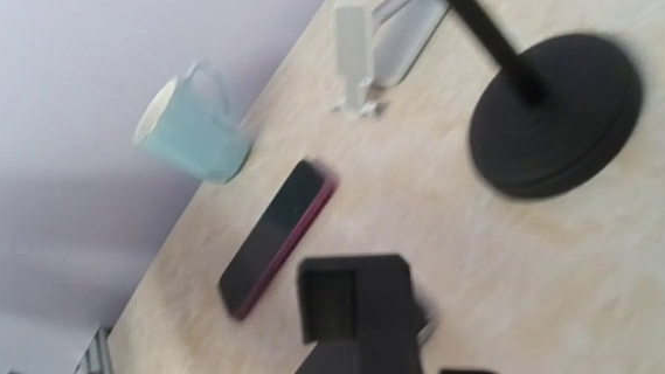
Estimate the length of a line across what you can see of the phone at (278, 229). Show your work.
Physical size ≈ 14.6 cm
Opposite edges: (226, 306), (321, 169)
Apparent size = √((321 − 226)² + (306 − 169)²) = 167 px
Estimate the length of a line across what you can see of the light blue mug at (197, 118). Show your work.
Physical size ≈ 12.6 cm
Opposite edges: (155, 94), (251, 149)
Apparent size = √((251 − 155)² + (149 − 94)²) = 111 px
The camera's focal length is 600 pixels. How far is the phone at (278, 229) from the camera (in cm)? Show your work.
Depth = focal length × physical size / apparent size = 600 × 14.6 / 167 = 52.5 cm
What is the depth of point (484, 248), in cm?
33.8
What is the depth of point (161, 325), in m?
0.64
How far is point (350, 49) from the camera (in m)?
0.49
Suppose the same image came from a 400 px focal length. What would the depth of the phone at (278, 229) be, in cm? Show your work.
Depth = focal length × physical size / apparent size = 400 × 14.6 / 167 = 35.0 cm
